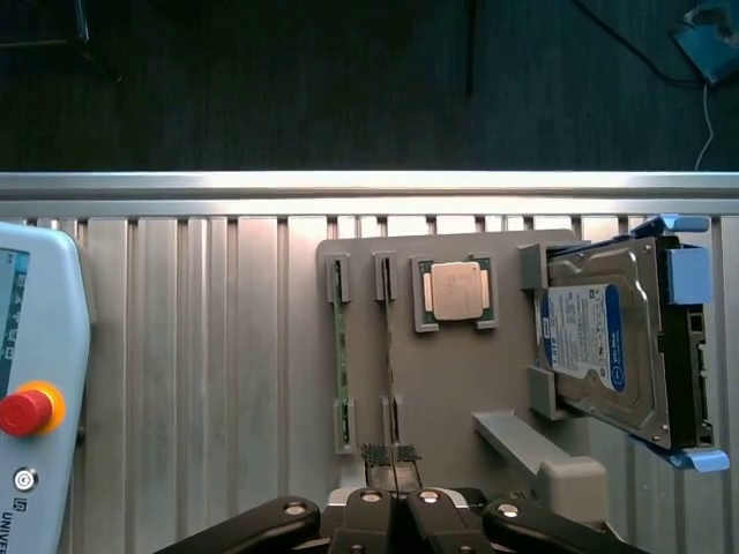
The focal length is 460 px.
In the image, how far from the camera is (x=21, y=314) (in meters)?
0.32

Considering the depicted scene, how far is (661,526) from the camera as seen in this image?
364 millimetres

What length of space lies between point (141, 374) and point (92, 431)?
0.06 metres

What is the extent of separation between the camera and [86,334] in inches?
12.53

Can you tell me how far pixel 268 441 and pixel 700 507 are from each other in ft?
1.16

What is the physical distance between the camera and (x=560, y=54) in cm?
127.9

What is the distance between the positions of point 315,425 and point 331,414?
15mm

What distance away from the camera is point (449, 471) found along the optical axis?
349 mm

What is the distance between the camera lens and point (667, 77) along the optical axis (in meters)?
1.30

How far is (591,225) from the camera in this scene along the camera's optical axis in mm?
372

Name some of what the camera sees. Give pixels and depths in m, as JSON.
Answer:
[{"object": "teach pendant", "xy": [40, 381], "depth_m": 0.313}, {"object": "grey holder", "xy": [462, 381], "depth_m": 0.354}, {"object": "CPU", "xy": [454, 289], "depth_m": 0.344}, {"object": "hard drive", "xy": [605, 345], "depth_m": 0.256}]

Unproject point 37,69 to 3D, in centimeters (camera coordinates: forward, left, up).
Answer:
(120.2, 88.5, 56.9)

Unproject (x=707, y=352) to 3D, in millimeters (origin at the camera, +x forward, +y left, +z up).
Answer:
(373, -281, -58)

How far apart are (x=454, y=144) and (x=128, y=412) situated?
3.569ft

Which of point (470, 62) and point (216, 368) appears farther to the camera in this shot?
point (470, 62)

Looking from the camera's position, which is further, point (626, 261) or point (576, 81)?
point (576, 81)

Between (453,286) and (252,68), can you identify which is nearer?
(453,286)

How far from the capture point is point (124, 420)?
0.35 m
